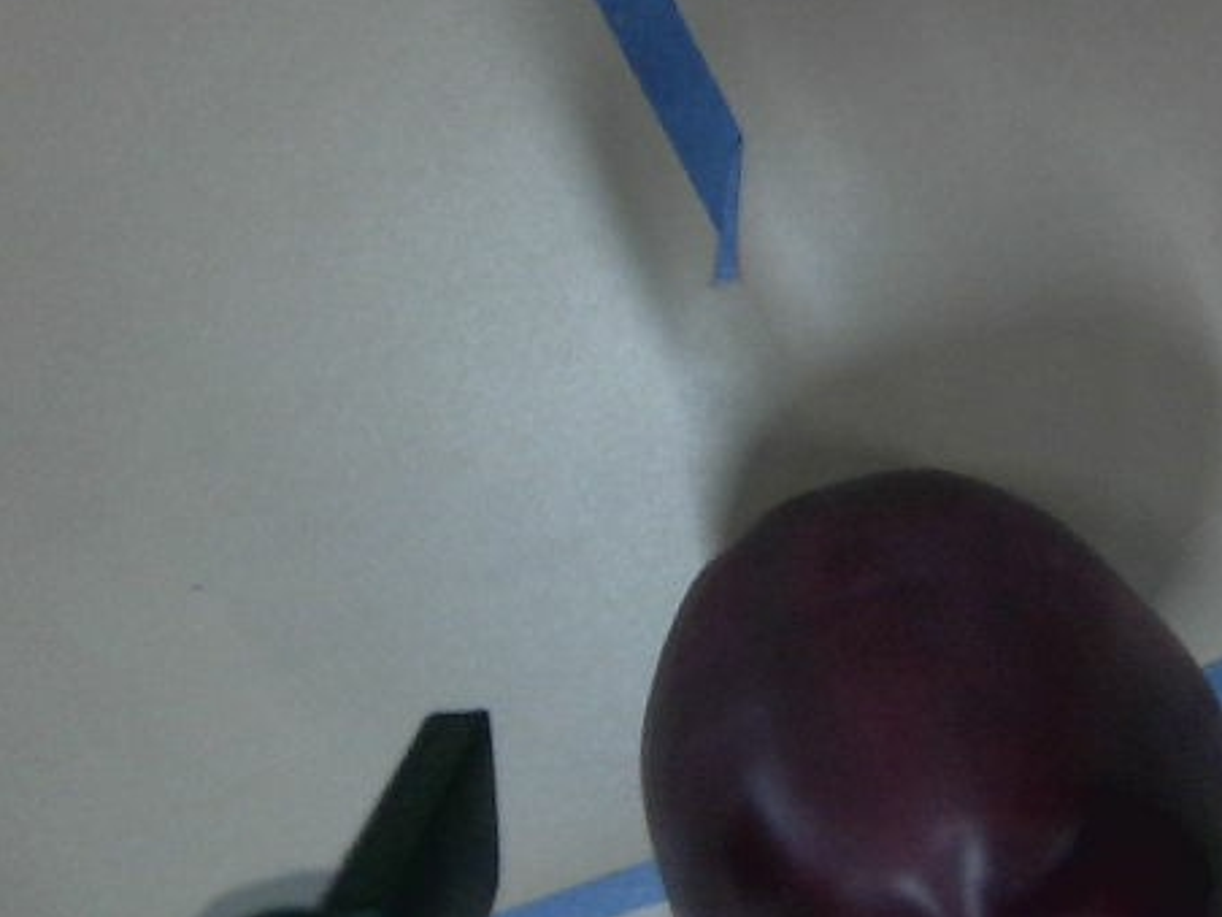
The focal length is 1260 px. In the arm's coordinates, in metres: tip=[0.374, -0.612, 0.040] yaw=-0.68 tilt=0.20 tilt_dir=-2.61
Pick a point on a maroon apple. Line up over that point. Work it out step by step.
Maroon apple: at (923, 718)
Going straight down, the gripper lands at: (868, 731)
Error right in the picture: about 0.006 m
Error up in the picture: about 0.006 m
Picture right, in the arm's axes = (cos(yaw), sin(yaw)) = (cos(-0.68), sin(-0.68)) = (0.778, -0.629)
Picture up, in the arm's axes = (-sin(yaw), cos(yaw)) = (0.629, 0.778)
Move = error right * picture right + error up * picture up = 0.006 * (0.778, -0.629) + 0.006 * (0.629, 0.778) = (0.008, 0.001) m
New position = tip + move = (0.374, -0.612) + (0.008, 0.001) = (0.382, -0.611) m
Length of the move = sqrt(0.008^2 + 0.001^2) = 0.008 m
Lined up already (within 0.02 m)? 0.008 < 0.02, so yes
